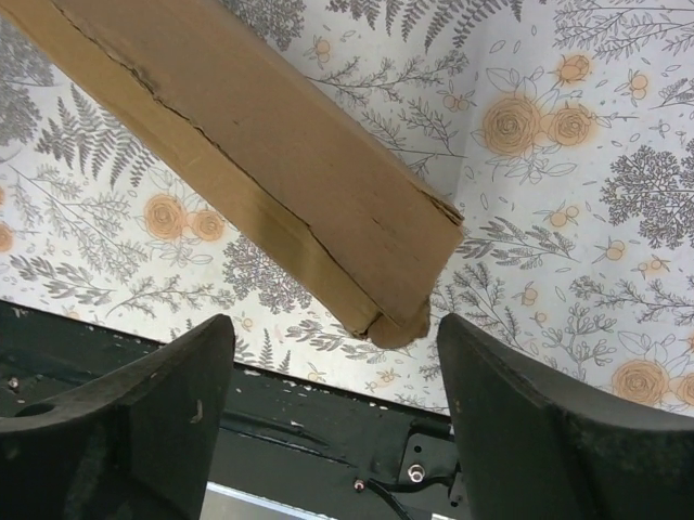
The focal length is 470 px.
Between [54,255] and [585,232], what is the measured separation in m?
0.454

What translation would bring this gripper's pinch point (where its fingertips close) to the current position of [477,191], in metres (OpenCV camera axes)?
(0.103, -0.072, 0.209)

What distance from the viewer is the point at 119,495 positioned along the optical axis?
0.230 ft

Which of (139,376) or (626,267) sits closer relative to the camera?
(139,376)

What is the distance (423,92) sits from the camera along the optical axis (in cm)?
35.3

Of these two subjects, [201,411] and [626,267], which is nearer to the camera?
[201,411]

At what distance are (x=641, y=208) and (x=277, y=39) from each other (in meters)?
0.300

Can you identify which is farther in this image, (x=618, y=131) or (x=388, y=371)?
(x=388, y=371)

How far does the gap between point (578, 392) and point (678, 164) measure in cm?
32.8

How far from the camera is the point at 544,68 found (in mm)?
338

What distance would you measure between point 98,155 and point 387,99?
25.4 cm

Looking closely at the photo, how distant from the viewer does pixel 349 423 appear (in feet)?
1.321

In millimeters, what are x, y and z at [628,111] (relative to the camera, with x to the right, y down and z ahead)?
(198, -105, 333)

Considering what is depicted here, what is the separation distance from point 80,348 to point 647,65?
0.522 metres

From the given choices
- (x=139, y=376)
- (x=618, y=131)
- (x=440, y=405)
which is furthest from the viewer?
(x=440, y=405)

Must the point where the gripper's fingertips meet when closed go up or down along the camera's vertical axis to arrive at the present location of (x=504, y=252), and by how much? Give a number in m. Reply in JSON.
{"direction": "up", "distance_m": 0.025}

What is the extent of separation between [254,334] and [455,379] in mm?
303

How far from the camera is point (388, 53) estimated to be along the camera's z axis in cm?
35.3

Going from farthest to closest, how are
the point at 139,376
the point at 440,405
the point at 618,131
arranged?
the point at 440,405
the point at 618,131
the point at 139,376

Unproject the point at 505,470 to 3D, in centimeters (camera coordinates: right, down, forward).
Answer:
(3.0, 4.0, 8.8)

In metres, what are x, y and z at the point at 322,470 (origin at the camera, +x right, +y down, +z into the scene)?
(-0.022, 0.187, 0.411)

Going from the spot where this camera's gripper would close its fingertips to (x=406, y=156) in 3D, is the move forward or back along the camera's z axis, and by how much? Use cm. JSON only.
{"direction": "forward", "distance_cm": 21.3}

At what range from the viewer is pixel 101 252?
41.8 centimetres

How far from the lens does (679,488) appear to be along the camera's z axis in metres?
0.048

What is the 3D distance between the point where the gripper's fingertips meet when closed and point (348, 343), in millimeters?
250

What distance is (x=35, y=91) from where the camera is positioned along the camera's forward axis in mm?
404

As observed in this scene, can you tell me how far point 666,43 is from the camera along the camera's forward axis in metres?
0.323
